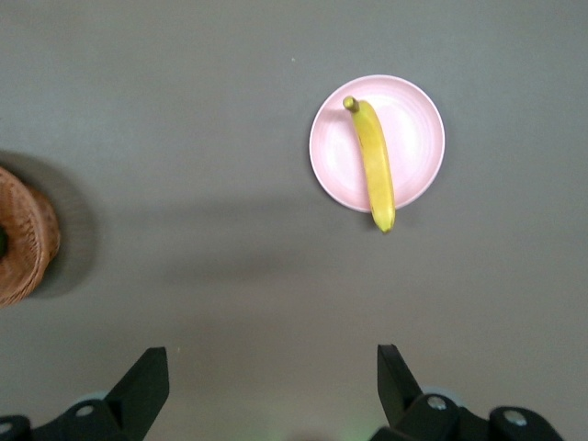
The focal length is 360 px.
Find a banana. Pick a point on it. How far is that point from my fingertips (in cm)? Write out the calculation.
Where the fingertips would meet: at (272, 351), depth ≈ 16.4 cm
Banana: at (368, 128), depth ≈ 52.2 cm
Forward = object depth - fingertip depth = 52.2 - 16.4 = 35.8 cm
Right of the fingertips ≈ 11.8 cm
Down from the fingertips ≈ -19.8 cm
Straight-line distance = √(forward² + right² + down²) = √(35.8² + 11.8² + (-19.8)²) = 42.6 cm
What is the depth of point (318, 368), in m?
0.63
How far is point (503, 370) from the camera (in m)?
0.61
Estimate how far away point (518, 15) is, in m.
0.50
